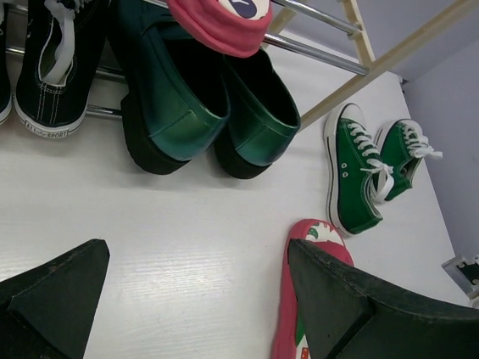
### Was the camera aimed too far right to have the green sneaker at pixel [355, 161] centred?
[a] yes [b] no
[b] no

### If the robot clears objects from right to left in the image, which does it pick first, the dark teal slip-on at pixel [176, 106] or the green sneaker?
[a] the green sneaker [b] the dark teal slip-on
[a] the green sneaker

### Imagine walking toward the camera from a point far beyond both objects along its line of sight. Which would you reach second, the green sneaker or the dark teal slip-on?
[a] the green sneaker [b] the dark teal slip-on
[b] the dark teal slip-on

